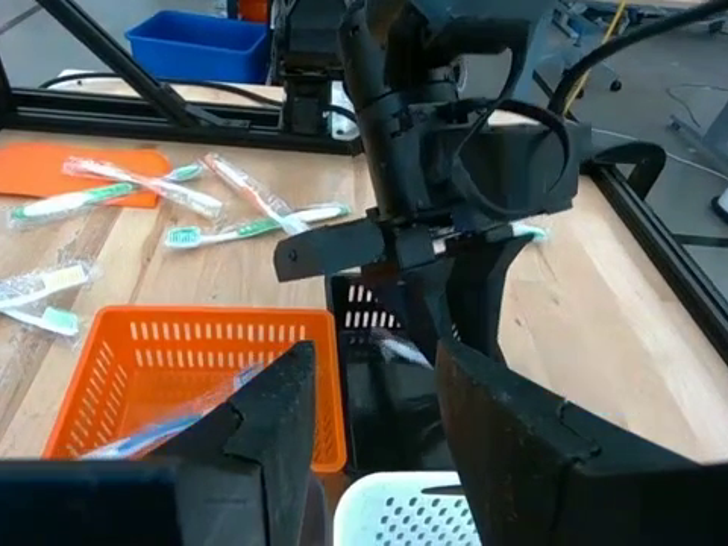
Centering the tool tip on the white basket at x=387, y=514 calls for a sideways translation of 1.8 cm right.
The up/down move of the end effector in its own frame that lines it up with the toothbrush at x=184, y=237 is 7.0 cm down.
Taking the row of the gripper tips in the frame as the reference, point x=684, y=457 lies below it.
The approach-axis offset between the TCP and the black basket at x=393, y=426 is 17.9 cm.
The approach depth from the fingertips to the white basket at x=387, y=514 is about 8.2 cm.
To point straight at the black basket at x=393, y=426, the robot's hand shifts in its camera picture down.
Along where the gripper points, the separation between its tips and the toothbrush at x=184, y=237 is 33.9 cm.
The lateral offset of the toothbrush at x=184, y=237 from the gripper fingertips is 14.3 cm left.
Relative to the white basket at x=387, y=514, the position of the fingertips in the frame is higher.
